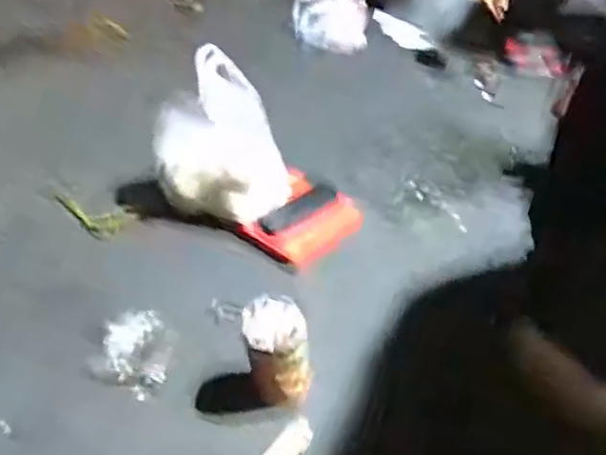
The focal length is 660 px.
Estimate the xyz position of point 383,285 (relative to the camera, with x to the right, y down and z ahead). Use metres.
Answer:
(0.137, 0.096, 1.097)

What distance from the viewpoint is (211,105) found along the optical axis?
1097mm

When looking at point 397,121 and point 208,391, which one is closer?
point 208,391

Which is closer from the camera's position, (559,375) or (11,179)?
(559,375)

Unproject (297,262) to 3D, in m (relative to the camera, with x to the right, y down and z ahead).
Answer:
(-0.008, 0.059, 1.142)

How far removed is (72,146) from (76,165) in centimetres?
5.2

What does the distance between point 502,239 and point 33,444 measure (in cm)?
79.7

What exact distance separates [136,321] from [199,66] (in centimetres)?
42.2

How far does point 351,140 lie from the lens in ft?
4.544

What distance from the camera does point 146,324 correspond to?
1053 millimetres

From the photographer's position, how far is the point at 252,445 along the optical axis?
0.891 meters

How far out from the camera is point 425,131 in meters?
1.428

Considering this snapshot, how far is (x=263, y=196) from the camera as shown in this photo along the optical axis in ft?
3.896

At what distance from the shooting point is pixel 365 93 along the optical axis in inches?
60.37

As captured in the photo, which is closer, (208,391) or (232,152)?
(208,391)

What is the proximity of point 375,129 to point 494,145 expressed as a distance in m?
0.258

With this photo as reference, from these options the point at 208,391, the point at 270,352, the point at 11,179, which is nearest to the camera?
the point at 270,352

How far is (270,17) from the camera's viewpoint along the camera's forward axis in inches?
80.09

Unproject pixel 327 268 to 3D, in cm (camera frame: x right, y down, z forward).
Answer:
(4.4, 7.0, 113.2)

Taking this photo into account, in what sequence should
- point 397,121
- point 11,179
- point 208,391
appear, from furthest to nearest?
1. point 11,179
2. point 397,121
3. point 208,391

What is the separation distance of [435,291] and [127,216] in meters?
0.598

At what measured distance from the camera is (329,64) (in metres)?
1.619

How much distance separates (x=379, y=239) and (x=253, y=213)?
230mm
